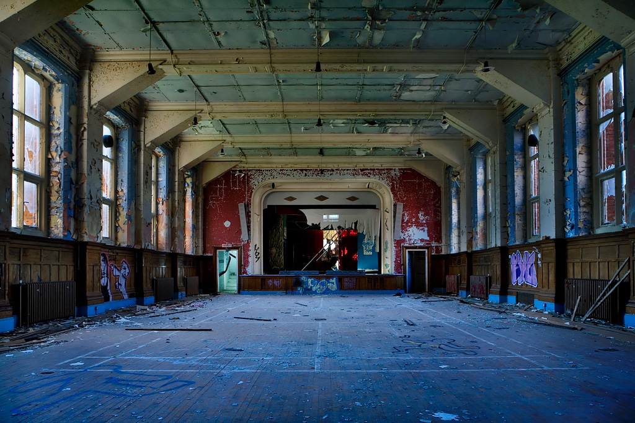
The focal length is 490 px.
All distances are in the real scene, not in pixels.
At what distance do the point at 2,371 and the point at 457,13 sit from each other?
8.61 m

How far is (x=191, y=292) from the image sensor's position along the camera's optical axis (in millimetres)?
17859

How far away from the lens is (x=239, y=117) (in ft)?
46.4

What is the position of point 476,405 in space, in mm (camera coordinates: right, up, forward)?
(1166, -1427, 3559)

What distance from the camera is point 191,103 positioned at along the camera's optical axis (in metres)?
13.8

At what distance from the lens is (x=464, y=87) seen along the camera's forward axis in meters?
12.5

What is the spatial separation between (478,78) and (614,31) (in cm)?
442

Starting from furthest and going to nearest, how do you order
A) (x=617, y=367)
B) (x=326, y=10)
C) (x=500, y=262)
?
1. (x=500, y=262)
2. (x=326, y=10)
3. (x=617, y=367)

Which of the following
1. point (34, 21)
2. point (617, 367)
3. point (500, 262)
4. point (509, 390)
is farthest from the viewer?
point (500, 262)

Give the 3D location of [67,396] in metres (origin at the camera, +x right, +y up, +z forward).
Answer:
(-1.99, -1.48, 3.88)

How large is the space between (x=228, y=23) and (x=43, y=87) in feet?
12.5

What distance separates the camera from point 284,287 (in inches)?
777

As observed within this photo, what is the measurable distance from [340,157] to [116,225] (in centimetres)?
1021

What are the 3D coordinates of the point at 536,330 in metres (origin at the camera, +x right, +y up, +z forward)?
(3.43, -1.87, 7.62)

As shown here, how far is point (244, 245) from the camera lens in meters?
20.7

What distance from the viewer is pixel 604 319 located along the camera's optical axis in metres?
8.15

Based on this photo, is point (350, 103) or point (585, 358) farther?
point (350, 103)

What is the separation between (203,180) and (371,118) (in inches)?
337

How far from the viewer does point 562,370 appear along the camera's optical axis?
15.5 feet

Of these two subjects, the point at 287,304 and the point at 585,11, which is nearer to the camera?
the point at 585,11

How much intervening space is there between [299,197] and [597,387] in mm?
19221

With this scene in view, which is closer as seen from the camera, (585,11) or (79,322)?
(585,11)

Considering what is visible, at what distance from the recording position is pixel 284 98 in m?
13.6
